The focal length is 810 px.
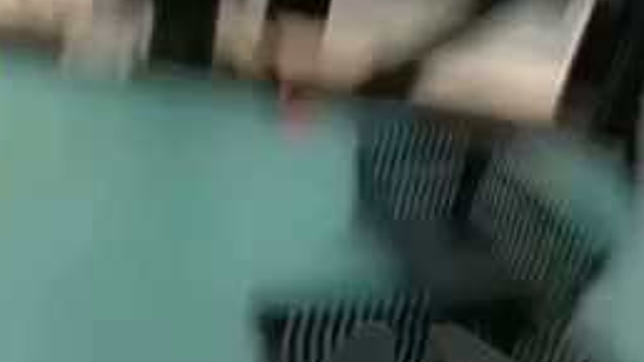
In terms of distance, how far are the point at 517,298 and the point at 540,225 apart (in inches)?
4.00

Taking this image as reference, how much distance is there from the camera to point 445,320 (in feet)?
1.279

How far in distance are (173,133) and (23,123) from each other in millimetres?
104

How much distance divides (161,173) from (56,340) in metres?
0.170

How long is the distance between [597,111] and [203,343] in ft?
1.390

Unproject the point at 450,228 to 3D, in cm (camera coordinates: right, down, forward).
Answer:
(8.6, 3.2, 54.2)

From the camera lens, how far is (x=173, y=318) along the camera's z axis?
0.432 metres

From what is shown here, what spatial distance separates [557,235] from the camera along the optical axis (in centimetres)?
47.8

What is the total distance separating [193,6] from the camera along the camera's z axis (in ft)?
2.012

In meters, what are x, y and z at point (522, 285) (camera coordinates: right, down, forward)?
(0.102, 0.053, 0.405)

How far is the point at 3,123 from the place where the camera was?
56.9cm

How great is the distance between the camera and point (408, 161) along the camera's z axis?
1.733 ft

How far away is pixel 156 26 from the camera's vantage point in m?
0.615

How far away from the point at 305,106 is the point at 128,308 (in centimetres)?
30.3

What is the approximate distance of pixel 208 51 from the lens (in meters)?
0.639

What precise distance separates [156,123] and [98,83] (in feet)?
0.253

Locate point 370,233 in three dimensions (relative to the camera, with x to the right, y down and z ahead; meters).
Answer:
(0.032, 0.035, 0.534)

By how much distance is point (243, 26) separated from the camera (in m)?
0.637
